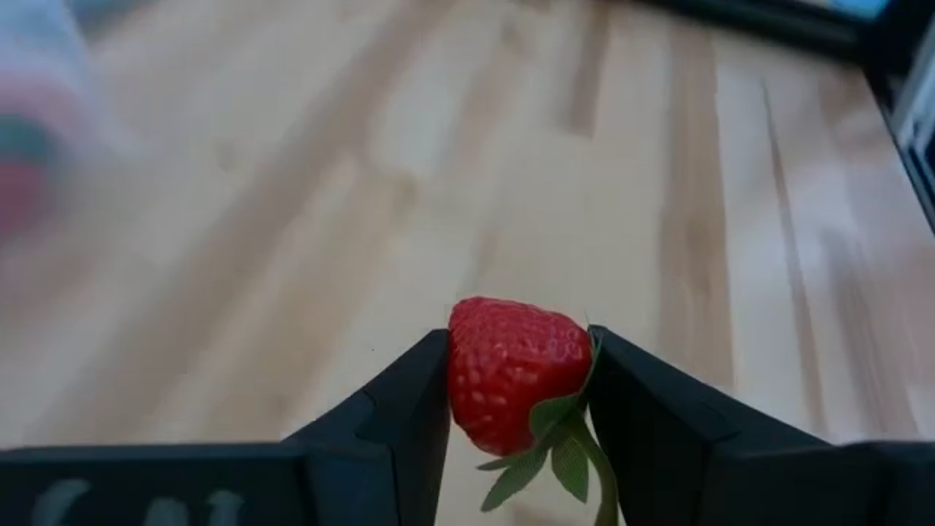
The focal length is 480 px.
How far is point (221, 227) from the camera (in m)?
0.230
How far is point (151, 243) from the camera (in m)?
0.219
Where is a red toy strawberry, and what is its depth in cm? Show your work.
Position in the image: (523, 352)
Edge pixels: (456, 421), (583, 406)
Span in pixels = √((583 − 456)² + (421 − 406)²) = 128 px
Real span ≈ 2.5 cm
Distance = focal length × real span ÷ span in pixels = 480 × 2.5 ÷ 128 = 9.4 cm
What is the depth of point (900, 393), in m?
0.227
